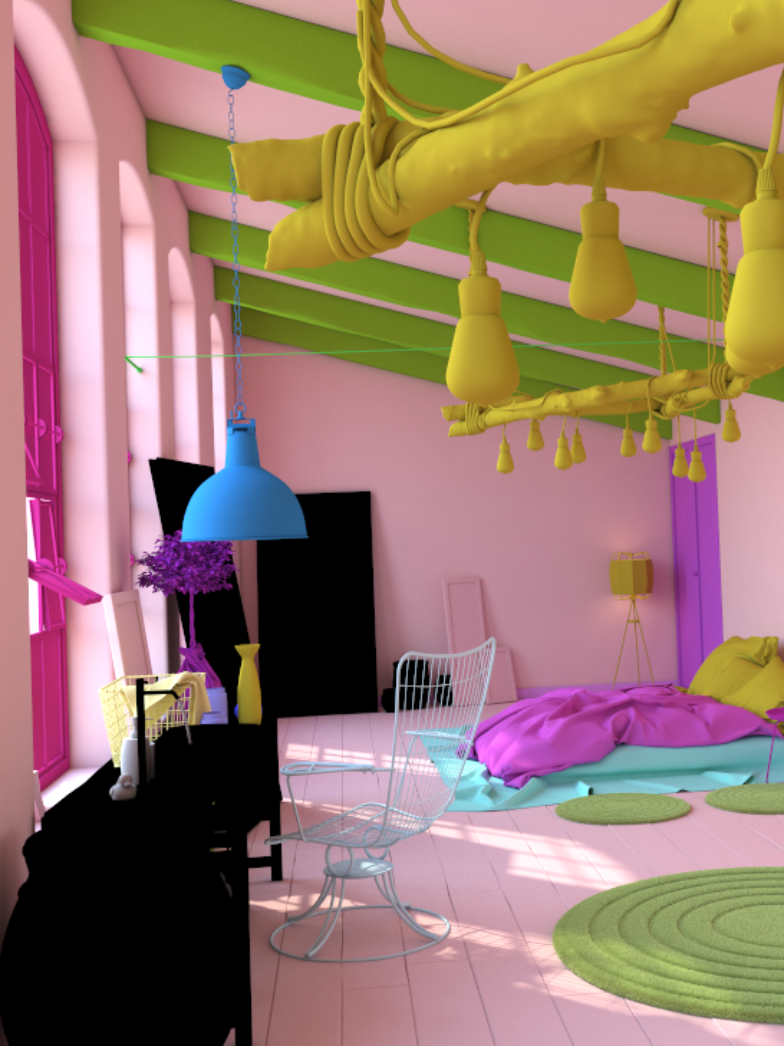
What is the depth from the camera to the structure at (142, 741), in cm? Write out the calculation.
Edge pixels: (142, 678), (144, 787)
Real size across the view ~ 39.2 cm
Apparent size = sqrt((144 - 142)**2 + (787 - 678)**2) = 109 px
Focal length ~ 1270 px
Distance from the camera = focal length * real size / apparent size = 1270 * 39.2 / 109 = 456.7 cm
